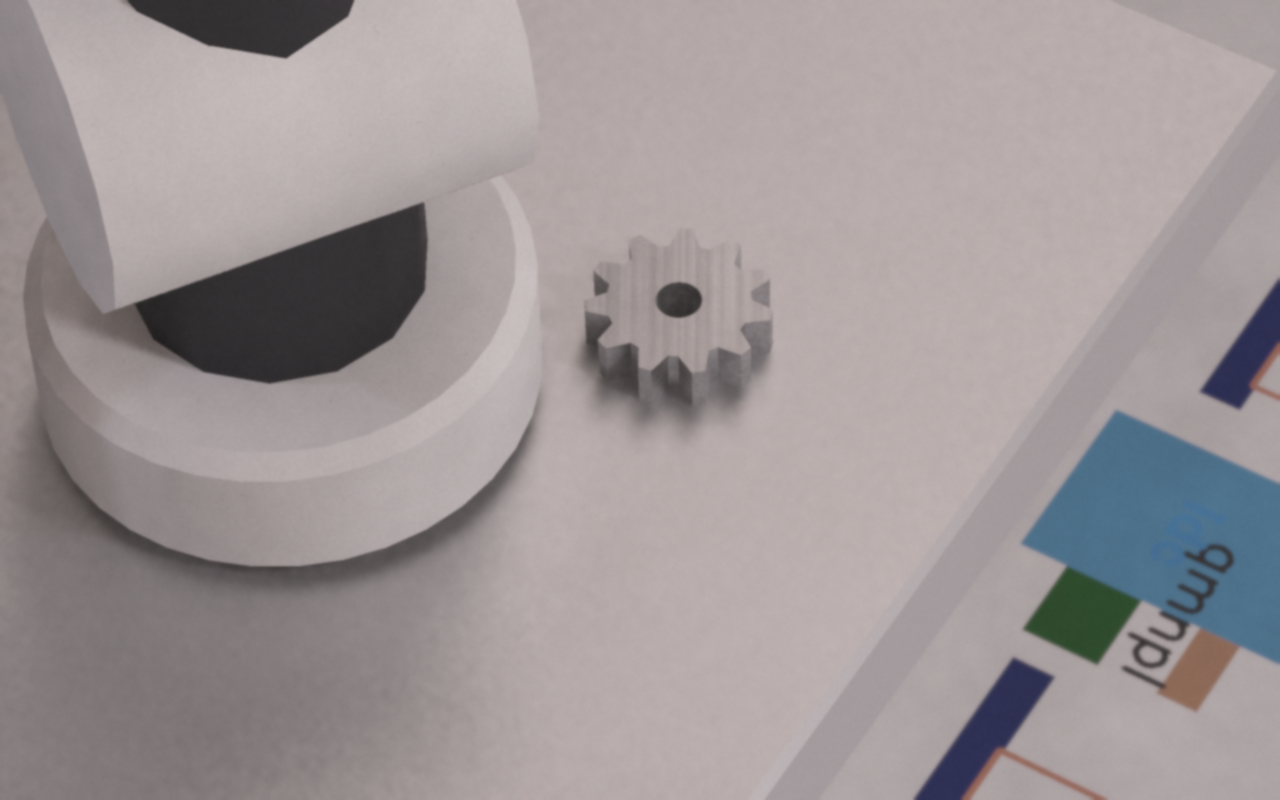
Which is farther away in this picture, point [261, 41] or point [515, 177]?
Point [515, 177]
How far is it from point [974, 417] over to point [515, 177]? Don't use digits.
Eleven centimetres
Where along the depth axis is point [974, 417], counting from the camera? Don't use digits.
Ninety-eight centimetres
